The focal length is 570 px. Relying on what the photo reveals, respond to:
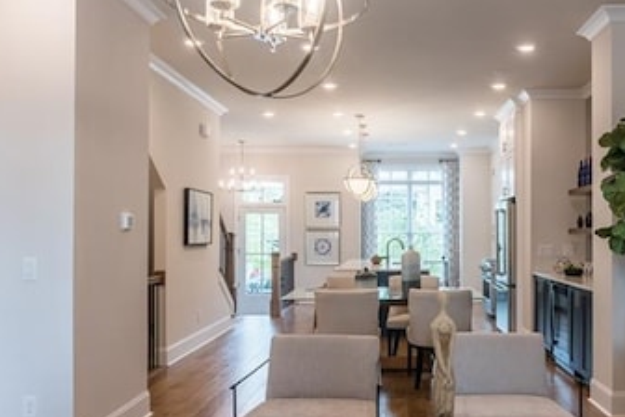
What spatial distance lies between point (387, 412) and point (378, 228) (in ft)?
26.1

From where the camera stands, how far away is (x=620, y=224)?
11.2ft

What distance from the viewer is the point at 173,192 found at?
6.78 metres

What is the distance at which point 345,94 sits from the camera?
7.16m

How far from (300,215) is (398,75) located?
19.5 ft

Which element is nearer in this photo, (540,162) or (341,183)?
(540,162)

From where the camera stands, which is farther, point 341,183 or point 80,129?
point 341,183

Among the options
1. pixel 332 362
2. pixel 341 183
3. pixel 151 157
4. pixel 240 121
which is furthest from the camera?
pixel 341 183

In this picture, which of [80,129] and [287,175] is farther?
[287,175]

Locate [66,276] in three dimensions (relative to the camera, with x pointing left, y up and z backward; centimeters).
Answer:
(142, -41, -369)

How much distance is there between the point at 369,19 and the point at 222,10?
2.82 meters

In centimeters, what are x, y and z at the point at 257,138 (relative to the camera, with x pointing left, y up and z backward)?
(96, 130, -1117)

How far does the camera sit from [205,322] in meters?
7.68

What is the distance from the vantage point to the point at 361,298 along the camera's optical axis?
5176 mm

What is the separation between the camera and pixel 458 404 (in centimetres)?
309

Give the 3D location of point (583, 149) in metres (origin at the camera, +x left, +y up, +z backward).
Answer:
(-3.22, 0.70, -6.42)

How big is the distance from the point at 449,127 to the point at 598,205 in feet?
17.0

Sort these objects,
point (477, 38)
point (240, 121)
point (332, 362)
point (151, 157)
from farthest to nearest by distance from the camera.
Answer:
1. point (240, 121)
2. point (151, 157)
3. point (477, 38)
4. point (332, 362)

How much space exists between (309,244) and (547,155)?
20.4 feet

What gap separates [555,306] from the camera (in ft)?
18.9

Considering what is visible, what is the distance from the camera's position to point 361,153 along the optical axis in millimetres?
12132

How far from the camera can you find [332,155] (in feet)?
38.9

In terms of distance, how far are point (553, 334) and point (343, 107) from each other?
4.08m
